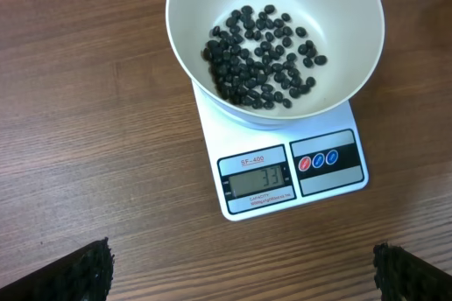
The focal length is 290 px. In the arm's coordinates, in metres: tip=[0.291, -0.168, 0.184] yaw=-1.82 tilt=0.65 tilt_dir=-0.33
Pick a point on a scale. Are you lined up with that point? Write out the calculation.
Scale: pixel (283, 167)
Where the gripper would land if lowered vertically: (237, 229)
Error right in the image ≈ 0.044 m
Error up in the image ≈ 0.060 m
Image right, in the arm's axes = (cos(yaw), sin(yaw)) = (cos(-1.82), sin(-1.82)) = (-0.247, -0.969)
Image up, in the arm's axes = (-sin(yaw), cos(yaw)) = (0.969, -0.247)
Move = error right × image right + error up × image up = 0.044 × (-0.247, -0.969) + 0.060 × (0.969, -0.247) = (0.047, -0.057) m
Goal = tip + move = (0.291, -0.168) + (0.047, -0.057) = (0.338, -0.225) m
Distance to move = √(0.047² + (-0.057)²) = 0.074 m
Lined up (within 0.02 m)? 0.074 ≥ 0.02, so no
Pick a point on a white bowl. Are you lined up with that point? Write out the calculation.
White bowl: pixel (342, 23)
Where the gripper would land if lowered vertically: (237, 229)
Error right in the image ≈ 0.092 m
Error up in the image ≈ 0.186 m
Image right, in the arm's axes = (cos(yaw), sin(yaw)) = (cos(-1.82), sin(-1.82)) = (-0.247, -0.969)
Image up, in the arm's axes = (-sin(yaw), cos(yaw)) = (0.969, -0.247)
Move = error right × image right + error up × image up = 0.092 × (-0.247, -0.969) + 0.186 × (0.969, -0.247) = (0.158, -0.135) m
Goal = tip + move = (0.291, -0.168) + (0.158, -0.135) = (0.449, -0.303) m
Distance to move = √(0.158² + (-0.135)²) = 0.208 m
Lined up (within 0.02 m)? 0.208 ≥ 0.02, so no
